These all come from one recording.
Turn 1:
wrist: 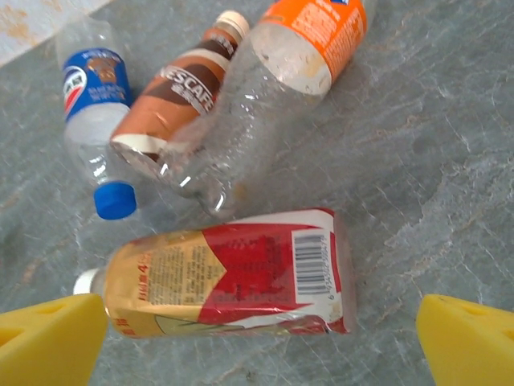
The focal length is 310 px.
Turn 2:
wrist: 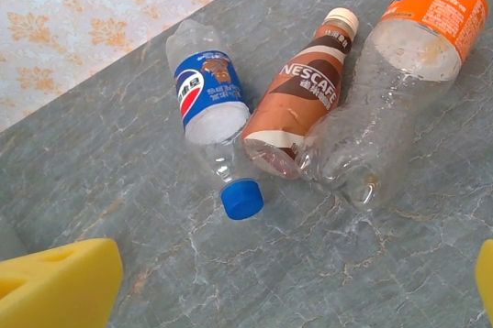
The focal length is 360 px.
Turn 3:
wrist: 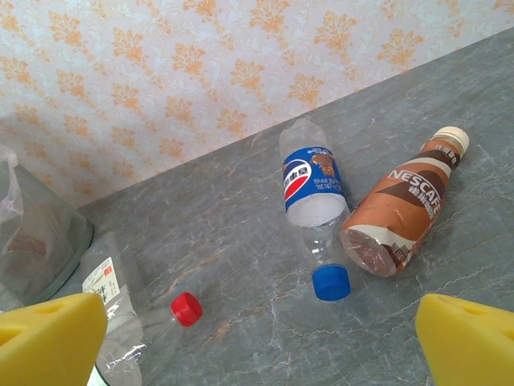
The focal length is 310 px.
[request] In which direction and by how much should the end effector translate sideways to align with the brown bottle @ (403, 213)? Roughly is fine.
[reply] Right: 11cm.
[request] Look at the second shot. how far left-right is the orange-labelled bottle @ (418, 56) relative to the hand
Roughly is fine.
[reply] Right: 8cm.
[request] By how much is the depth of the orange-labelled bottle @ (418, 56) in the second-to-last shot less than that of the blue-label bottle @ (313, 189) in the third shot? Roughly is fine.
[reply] 8cm.
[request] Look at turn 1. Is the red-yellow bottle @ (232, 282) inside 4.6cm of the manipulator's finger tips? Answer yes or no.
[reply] No.
